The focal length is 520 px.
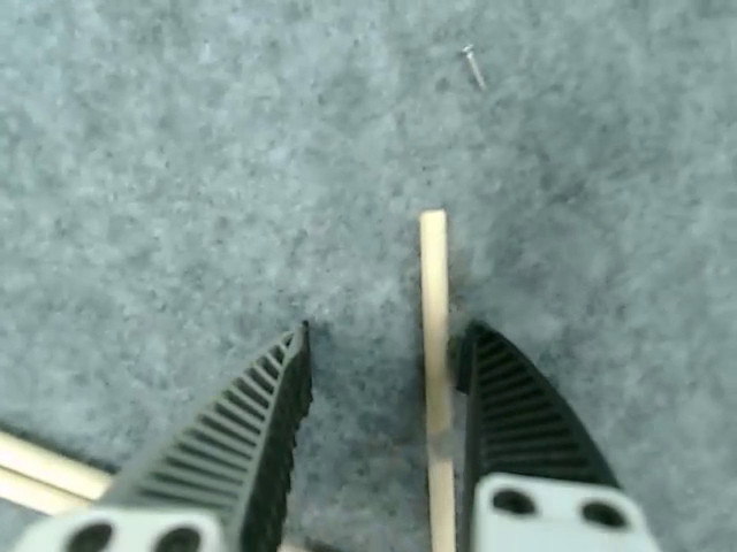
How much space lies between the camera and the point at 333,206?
13.6 centimetres

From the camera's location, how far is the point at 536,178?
0.136 meters

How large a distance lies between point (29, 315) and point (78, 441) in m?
0.039

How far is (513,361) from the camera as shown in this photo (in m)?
0.110

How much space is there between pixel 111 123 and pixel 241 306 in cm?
5.5

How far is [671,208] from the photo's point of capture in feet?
0.457

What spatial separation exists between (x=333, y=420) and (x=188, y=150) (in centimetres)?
8.4

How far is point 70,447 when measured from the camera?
5.96 inches

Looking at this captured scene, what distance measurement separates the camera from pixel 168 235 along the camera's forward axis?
13.6 centimetres

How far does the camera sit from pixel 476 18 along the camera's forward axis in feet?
0.411

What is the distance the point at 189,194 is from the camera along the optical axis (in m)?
0.133

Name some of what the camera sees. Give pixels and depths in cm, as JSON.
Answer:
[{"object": "chopstick", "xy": [433, 345], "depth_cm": 13.9}, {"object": "small screw", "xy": [472, 66], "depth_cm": 12.8}]

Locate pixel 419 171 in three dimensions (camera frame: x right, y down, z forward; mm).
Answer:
(16, -26, 134)

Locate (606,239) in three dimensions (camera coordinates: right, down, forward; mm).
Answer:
(67, -9, 141)

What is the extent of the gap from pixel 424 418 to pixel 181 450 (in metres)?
0.081
